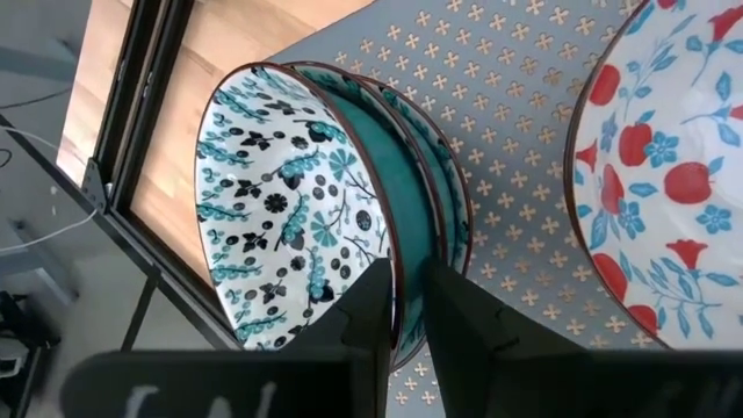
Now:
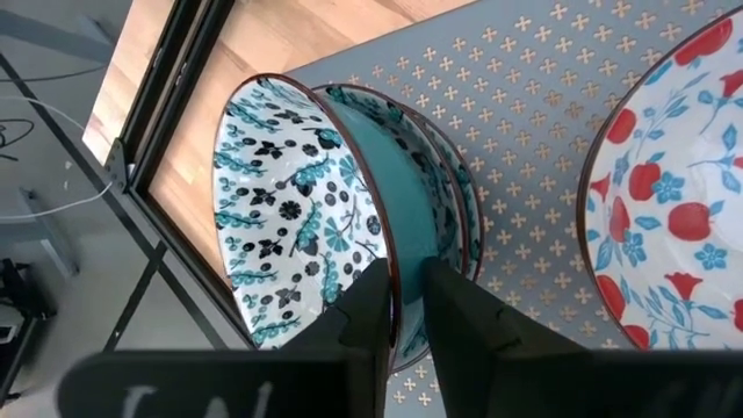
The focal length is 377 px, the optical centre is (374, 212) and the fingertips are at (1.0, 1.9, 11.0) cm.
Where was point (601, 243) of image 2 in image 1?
[595, 218]
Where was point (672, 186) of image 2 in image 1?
[666, 146]
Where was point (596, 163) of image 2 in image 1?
[580, 129]
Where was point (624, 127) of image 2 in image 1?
[607, 86]
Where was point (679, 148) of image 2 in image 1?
[670, 104]
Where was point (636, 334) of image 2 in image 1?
[642, 315]
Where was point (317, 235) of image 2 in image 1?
[303, 229]
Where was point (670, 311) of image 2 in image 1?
[676, 284]
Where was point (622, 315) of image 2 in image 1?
[625, 295]
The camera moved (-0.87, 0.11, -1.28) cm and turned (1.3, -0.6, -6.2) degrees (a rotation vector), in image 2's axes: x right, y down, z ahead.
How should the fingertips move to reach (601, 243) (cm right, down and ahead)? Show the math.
In image 1: (595, 218)
Lens distortion: small
With the camera's turn undone = (595, 218) rotated by (-1.3, 0.6, 6.2) degrees = (598, 251)
Shift in y = 251 − 243 = 8 px, too small to triangulate
Depth ≈ 12.0 cm
Right of the camera = (x − centre x) × depth / focal length = (601 − 374) × 12.0 / 377 = 7.2 cm
Down from the camera = (y − centre y) × depth / focal length = (243 − 212) × 12.0 / 377 = 1.0 cm
From the fingertips = (right, down, depth) − fingertips = (7.2, 1.0, 12.0) − (1.0, 1.9, 11.0) = (6.2, -0.9, 1.0) cm
Between the fingers? no
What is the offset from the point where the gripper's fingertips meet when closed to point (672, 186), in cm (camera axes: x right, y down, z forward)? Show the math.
In image 1: (666, 146)
Lens distortion: small
With the camera's turn undone = (666, 146) rotated by (-1.3, 0.6, 6.2) degrees = (677, 187)
Shift in x = 677 − 672 = 5 px, too small to triangulate
Depth ≈ 13.9 cm
Right of the camera = (x − centre x) × depth / focal length = (672 − 374) × 13.9 / 377 = 11.0 cm
Down from the camera = (y − centre y) × depth / focal length = (186 − 212) × 13.9 / 377 = -1.0 cm
From the fingertips = (right, down, depth) − fingertips = (11.0, -1.0, 13.9) − (1.0, 1.9, 11.0) = (10.0, -2.9, 2.9) cm
Between the fingers? no
